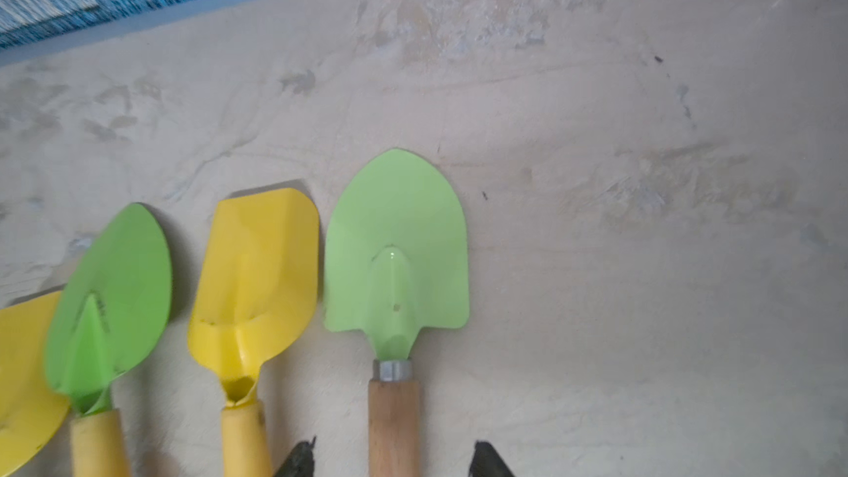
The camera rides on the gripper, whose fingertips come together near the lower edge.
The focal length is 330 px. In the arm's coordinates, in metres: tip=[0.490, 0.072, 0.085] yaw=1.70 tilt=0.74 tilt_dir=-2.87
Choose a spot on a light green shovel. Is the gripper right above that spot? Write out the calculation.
Light green shovel: pixel (395, 252)
Going straight down, the gripper lands at: (408, 442)
Offset right in the image ≈ -0.005 m
Offset up in the image ≈ 0.078 m
Image right, in the arm's axes = (cos(yaw), sin(yaw)) = (cos(1.70), sin(1.70)) = (-0.129, 0.992)
Image up, in the arm's axes = (-sin(yaw), cos(yaw)) = (-0.992, -0.129)
Move = offset right × image right + offset up × image up = -0.005 × (-0.129, 0.992) + 0.078 × (-0.992, -0.129) = (-0.077, -0.015) m
Target = tip + move = (0.490, 0.072) + (-0.077, -0.015) = (0.413, 0.057) m
Length of the move = √((-0.077)² + (-0.015)²) = 0.078 m
Lined up (within 0.02 m)? 0.078 ≥ 0.02, so no
